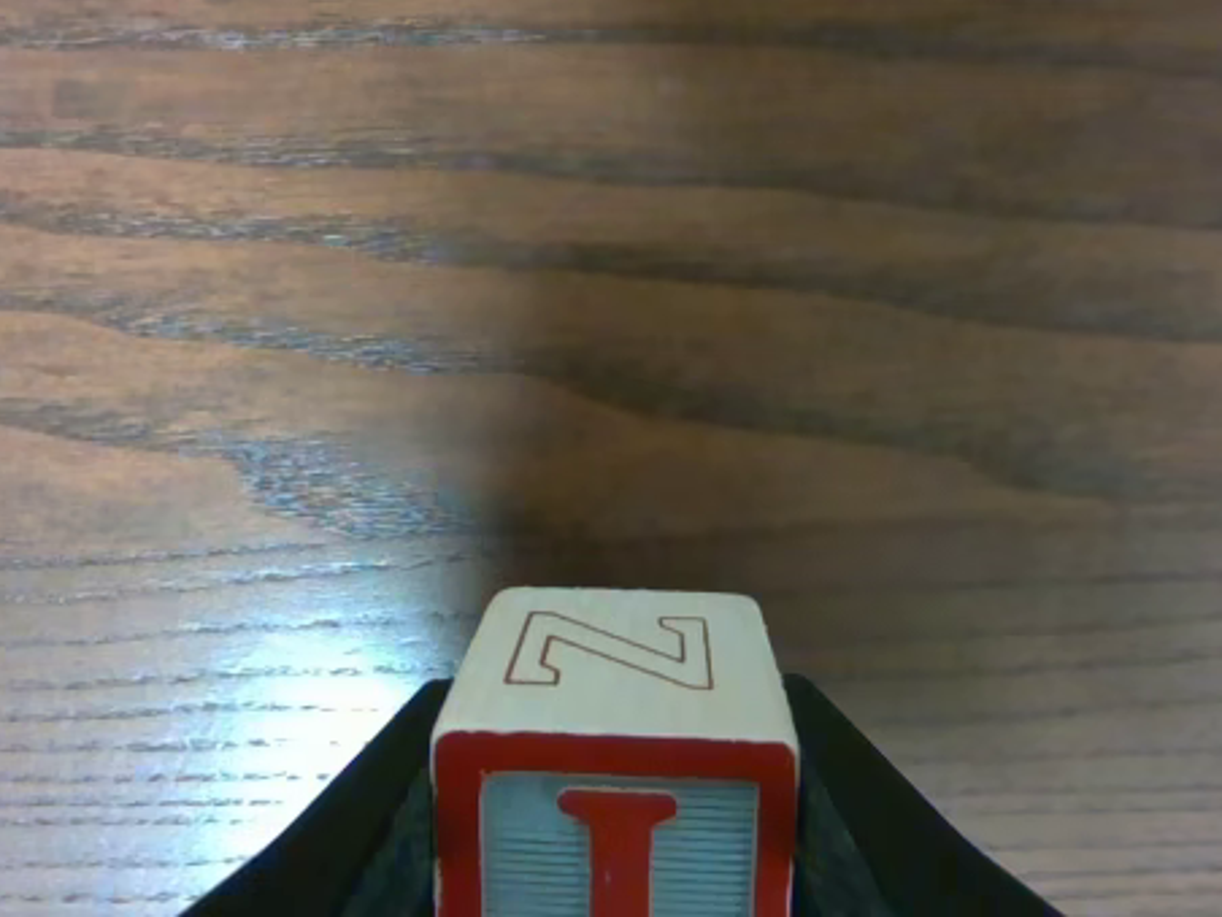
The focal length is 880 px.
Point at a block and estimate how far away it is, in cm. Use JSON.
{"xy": [615, 739], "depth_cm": 7.1}
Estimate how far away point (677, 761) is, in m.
0.071
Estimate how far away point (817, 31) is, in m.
0.108
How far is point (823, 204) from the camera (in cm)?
10.9
